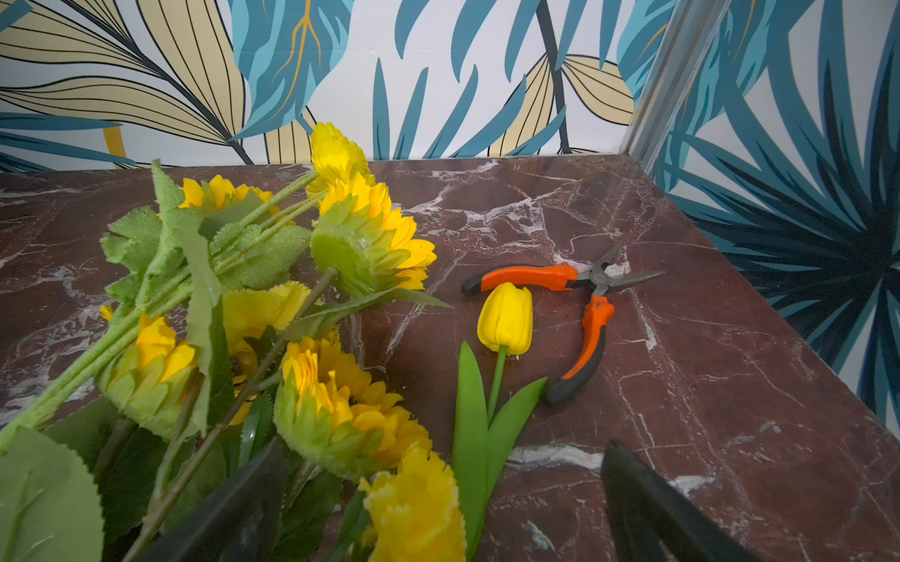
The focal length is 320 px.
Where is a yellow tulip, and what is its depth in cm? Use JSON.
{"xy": [507, 314], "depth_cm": 20.7}
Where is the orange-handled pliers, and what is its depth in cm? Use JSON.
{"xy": [560, 277], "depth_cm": 24.9}
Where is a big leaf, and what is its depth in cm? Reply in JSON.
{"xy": [207, 340], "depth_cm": 13.9}
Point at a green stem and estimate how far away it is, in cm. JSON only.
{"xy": [501, 352], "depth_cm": 20.3}
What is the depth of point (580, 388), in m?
0.195
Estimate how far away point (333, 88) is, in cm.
38.0
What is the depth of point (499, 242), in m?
0.301
